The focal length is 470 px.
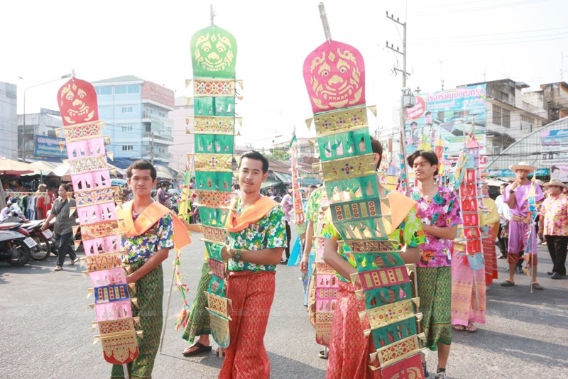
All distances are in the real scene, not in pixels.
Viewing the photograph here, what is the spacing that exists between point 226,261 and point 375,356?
1.21 m

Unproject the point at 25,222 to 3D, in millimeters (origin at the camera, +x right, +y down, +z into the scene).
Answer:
(-5679, 727, 10328)

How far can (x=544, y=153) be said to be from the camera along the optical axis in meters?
26.6

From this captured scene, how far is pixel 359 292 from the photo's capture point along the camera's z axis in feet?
7.43

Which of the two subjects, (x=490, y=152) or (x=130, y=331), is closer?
(x=130, y=331)

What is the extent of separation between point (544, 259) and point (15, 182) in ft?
62.6

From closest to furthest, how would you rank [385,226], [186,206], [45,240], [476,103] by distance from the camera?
[385,226] → [186,206] → [45,240] → [476,103]

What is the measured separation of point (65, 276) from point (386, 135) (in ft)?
78.1

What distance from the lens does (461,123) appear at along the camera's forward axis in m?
31.8

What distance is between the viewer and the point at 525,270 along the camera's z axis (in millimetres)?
7668

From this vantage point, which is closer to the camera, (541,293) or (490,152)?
(541,293)

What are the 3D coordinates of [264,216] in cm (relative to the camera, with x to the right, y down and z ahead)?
(-13, 17, 304)

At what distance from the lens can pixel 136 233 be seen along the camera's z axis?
10.2 ft

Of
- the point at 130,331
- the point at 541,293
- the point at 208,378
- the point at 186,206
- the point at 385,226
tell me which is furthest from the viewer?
the point at 541,293

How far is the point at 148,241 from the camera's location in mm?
3152

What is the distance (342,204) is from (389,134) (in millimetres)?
29191

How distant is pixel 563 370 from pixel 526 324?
4.88 ft

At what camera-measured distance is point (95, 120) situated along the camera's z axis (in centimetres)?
323

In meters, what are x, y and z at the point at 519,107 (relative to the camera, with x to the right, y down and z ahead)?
(18.79, -6.55, 37.47)

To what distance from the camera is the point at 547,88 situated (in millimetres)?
38281

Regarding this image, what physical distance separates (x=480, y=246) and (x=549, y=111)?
39.8 metres

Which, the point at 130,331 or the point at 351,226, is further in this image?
the point at 130,331

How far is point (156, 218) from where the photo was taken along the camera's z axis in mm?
3143
